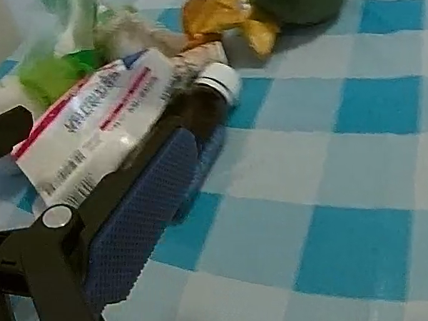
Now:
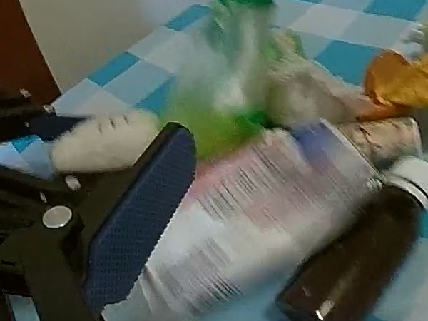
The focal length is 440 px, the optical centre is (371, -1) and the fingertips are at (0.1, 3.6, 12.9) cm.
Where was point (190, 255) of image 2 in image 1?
[56, 159]
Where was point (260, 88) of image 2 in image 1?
[91, 36]
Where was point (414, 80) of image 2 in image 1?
[214, 11]
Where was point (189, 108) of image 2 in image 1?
[37, 60]
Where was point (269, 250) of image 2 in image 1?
[113, 144]
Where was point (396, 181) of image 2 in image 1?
[200, 80]
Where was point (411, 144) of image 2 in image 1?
[216, 57]
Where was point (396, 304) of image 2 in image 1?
[218, 178]
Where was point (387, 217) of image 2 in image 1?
[196, 104]
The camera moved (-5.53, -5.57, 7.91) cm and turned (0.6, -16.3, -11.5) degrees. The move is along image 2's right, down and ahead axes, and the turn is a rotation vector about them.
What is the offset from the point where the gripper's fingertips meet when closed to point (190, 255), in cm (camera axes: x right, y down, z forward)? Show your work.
Same point in image 1: (56, 159)
Lens distortion: too large to triangulate
Estimated depth: about 17.1 cm
Right of the camera: about -8.6 cm
Down from the camera: about 12.2 cm
Offset = (right, down, depth) - fingertips = (-8.6, 12.2, 17.1) - (0.1, 3.6, 12.9) = (-8.7, 8.6, 4.2) cm
Would closing now pinch that exact spot? no
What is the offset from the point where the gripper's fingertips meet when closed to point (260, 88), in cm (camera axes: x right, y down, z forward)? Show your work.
Same point in image 1: (91, 36)
Lens distortion: too large to triangulate
Estimated depth: about 22.1 cm
Right of the camera: about -5.7 cm
Down from the camera: about 4.7 cm
Offset = (right, down, depth) - fingertips = (-5.7, 4.7, 22.1) - (0.1, 3.6, 12.9) = (-5.8, 1.1, 9.2) cm
Would closing now pinch that exact spot? no
